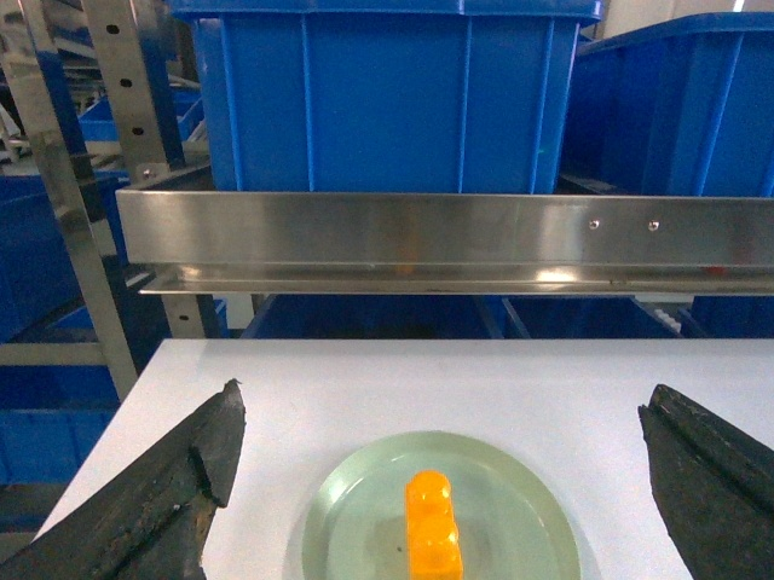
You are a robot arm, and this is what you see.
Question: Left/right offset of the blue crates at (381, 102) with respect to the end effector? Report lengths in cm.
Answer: left 1.8 centimetres

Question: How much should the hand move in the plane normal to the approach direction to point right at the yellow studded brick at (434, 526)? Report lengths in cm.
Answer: right 1.5 centimetres, down 19.5 centimetres

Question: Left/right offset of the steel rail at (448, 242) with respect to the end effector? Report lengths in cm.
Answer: right 4.1 centimetres

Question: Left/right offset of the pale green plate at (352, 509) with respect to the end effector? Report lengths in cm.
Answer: left 3.9 centimetres

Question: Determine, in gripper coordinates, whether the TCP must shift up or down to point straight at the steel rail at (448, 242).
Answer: down

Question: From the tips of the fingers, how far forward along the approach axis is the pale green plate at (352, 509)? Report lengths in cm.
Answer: about 15.5 centimetres

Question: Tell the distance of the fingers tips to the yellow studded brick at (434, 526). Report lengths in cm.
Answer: about 22.5 centimetres

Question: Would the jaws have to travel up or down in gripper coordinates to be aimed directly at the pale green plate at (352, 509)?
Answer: down

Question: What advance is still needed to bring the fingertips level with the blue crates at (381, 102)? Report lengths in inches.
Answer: about 14.2 inches

